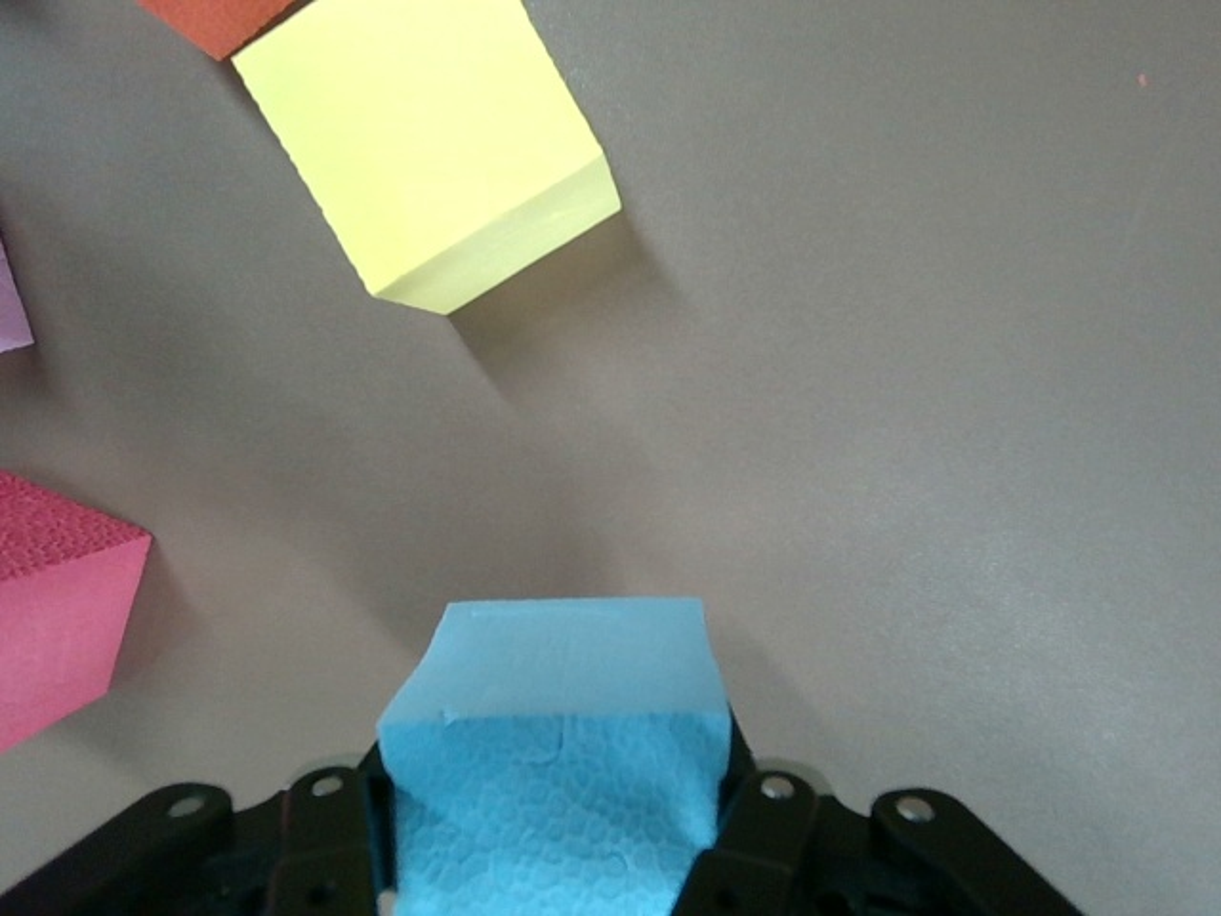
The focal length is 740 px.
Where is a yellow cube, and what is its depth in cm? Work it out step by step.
Position in the image: (430, 144)
Endpoints: (316, 197), (550, 57)
Size in the image = sqrt((550 - 316)^2 + (197 - 57)^2) = 273 px
Real size ≈ 6.0 cm
Depth = focal length * real size / size in the image = 740 * 6.0 / 273 = 16.3 cm
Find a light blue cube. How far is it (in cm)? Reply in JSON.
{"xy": [556, 747], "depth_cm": 11.6}
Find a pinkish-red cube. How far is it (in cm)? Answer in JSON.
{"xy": [58, 602], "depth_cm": 21.1}
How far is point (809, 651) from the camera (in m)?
0.23
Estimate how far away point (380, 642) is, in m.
0.24
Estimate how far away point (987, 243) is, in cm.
21.1
